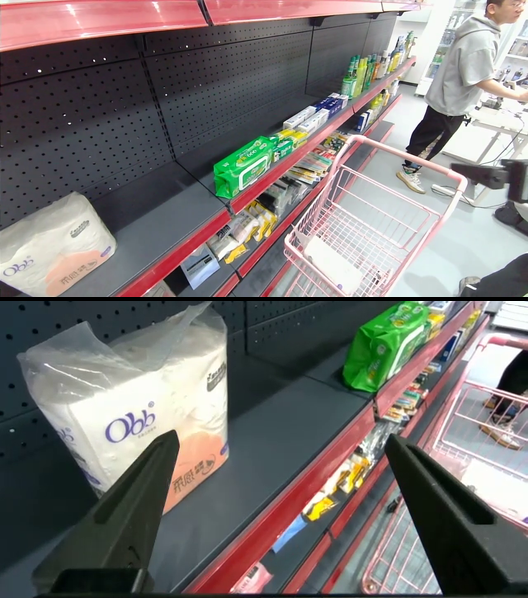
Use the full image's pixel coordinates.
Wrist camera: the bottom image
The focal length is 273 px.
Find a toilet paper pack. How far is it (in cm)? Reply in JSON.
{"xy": [139, 408], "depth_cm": 21.3}
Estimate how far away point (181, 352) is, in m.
0.233
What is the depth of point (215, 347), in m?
0.252
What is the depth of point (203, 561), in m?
0.281
